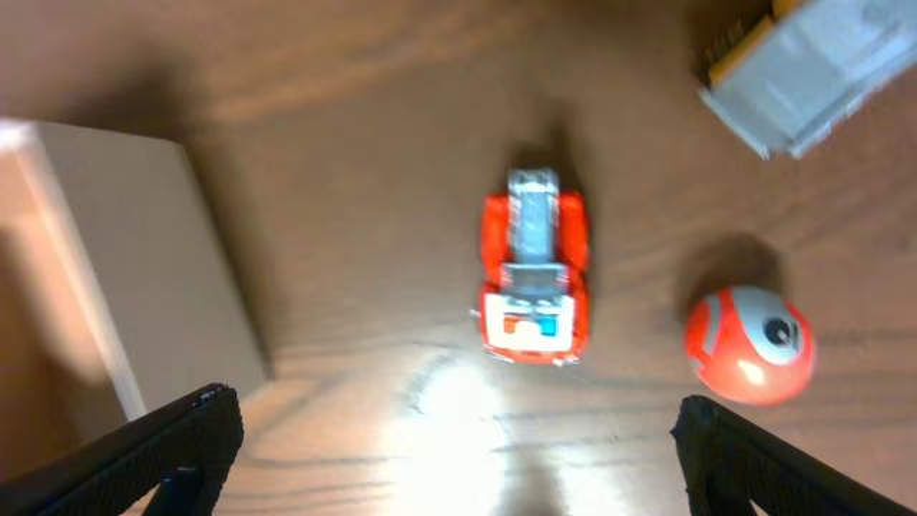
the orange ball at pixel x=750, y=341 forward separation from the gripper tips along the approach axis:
11 centimetres.
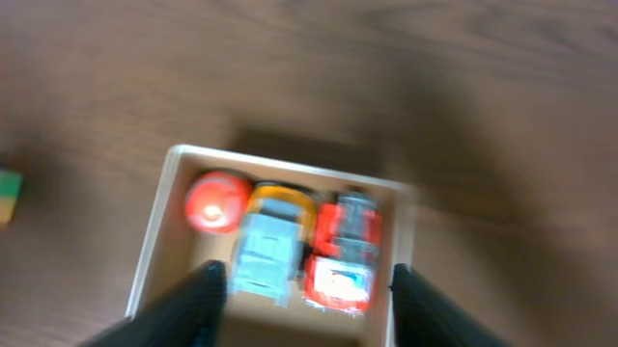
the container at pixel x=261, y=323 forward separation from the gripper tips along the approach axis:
15 centimetres.
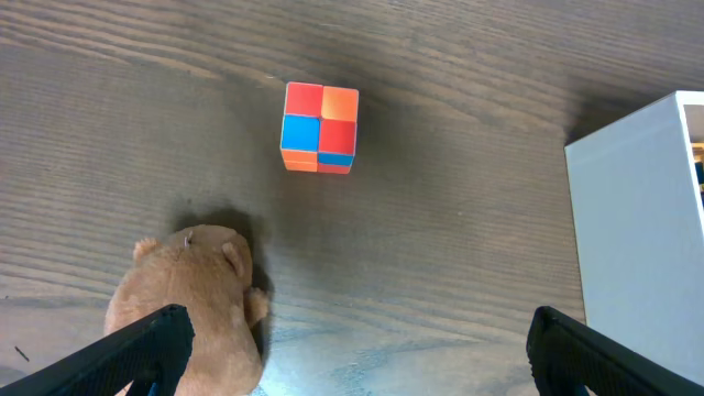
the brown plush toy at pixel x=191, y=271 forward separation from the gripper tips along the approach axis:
8 centimetres.
